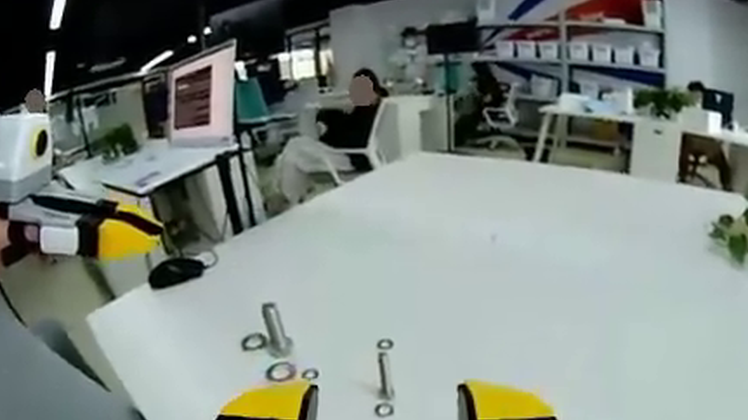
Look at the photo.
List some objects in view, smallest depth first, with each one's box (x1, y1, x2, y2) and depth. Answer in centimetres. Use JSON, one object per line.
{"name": "metal washer", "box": [266, 361, 297, 384], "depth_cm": 38.8}
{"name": "silver metal bolt", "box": [262, 302, 293, 358], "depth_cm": 40.8}
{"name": "metal washer", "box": [241, 331, 267, 352], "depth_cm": 43.9}
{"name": "black computer mouse", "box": [148, 257, 207, 290], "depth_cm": 58.5}
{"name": "green potted plant", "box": [633, 87, 696, 120], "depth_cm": 233.8}
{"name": "white storage bin", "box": [639, 47, 661, 68], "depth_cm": 342.5}
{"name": "white storage bin", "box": [592, 43, 613, 64], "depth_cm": 384.9}

